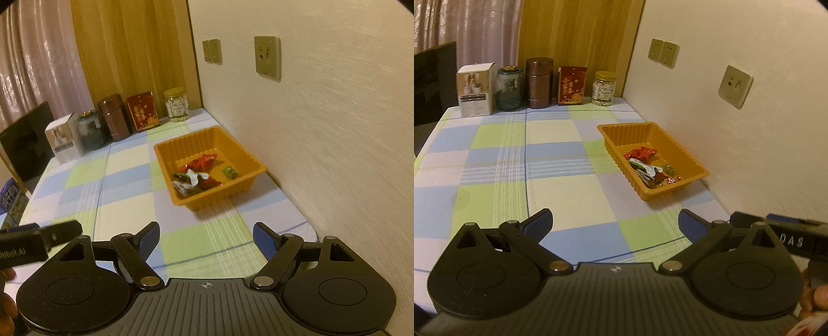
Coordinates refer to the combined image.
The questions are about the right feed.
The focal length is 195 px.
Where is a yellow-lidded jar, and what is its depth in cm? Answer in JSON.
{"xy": [604, 88], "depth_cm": 77.1}
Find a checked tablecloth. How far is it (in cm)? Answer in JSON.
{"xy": [499, 165], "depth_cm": 44.0}
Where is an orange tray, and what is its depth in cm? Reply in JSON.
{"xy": [686, 152], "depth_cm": 52.7}
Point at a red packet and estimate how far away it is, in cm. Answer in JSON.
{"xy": [572, 85], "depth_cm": 71.5}
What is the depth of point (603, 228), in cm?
36.8
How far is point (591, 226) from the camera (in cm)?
36.7
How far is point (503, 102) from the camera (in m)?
0.627
